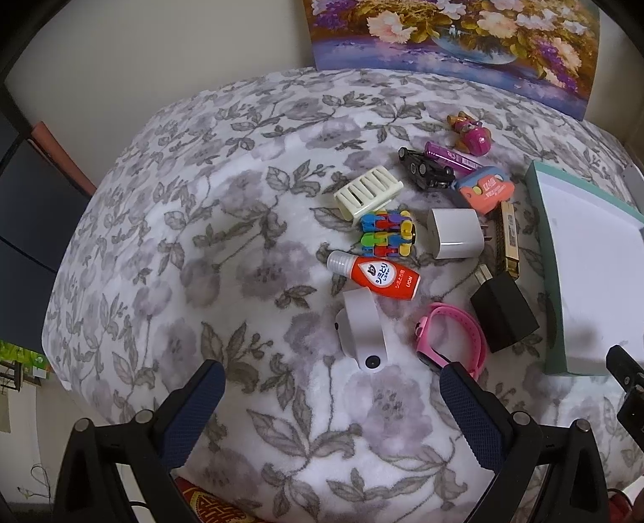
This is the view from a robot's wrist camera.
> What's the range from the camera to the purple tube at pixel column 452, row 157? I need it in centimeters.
23.2 cm
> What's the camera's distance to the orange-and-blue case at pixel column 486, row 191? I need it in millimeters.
204 mm
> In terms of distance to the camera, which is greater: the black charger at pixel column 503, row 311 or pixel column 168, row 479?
the black charger at pixel column 503, row 311
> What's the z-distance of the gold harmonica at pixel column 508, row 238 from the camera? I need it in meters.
0.182 m
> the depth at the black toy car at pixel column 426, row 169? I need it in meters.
0.208 m
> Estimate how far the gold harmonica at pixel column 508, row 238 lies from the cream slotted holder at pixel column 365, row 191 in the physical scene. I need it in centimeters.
13.3 cm
